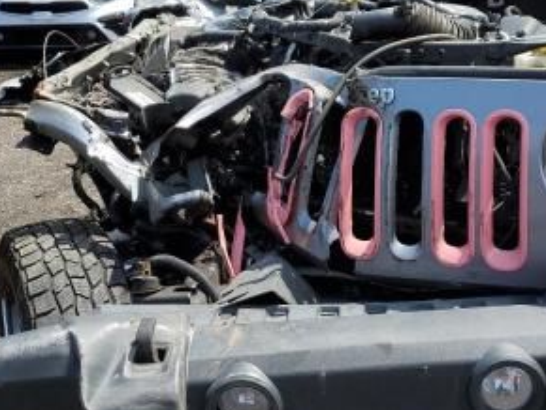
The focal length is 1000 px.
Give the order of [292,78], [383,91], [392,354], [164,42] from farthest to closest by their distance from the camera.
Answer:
[164,42]
[292,78]
[383,91]
[392,354]

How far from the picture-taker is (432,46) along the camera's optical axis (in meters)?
2.57

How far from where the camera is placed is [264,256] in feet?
8.83

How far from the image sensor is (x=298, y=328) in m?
2.02

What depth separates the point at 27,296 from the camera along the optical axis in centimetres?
261

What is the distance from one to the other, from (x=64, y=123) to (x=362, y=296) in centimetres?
114

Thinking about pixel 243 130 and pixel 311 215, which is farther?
pixel 243 130

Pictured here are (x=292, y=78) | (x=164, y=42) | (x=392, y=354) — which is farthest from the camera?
(x=164, y=42)

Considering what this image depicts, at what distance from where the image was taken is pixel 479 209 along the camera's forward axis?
7.09 ft

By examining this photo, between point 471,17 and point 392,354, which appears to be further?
point 471,17

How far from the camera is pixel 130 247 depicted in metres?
3.01

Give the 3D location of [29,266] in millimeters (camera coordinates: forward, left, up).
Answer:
(2684, 632, -159)

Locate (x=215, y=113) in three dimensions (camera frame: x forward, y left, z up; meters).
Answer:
(2.84, 0.16, 0.26)

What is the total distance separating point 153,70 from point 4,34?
803cm

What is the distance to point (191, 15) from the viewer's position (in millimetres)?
4392

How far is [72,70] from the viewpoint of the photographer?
12.2 feet

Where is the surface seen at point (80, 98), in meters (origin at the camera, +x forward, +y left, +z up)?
(3.48, 0.65, 0.36)

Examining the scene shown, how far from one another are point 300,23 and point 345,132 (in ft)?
2.96

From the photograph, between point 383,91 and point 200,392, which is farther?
point 383,91

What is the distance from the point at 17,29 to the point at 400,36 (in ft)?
29.6

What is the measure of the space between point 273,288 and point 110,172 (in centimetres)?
86

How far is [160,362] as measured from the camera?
196 centimetres

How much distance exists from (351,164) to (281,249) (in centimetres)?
47
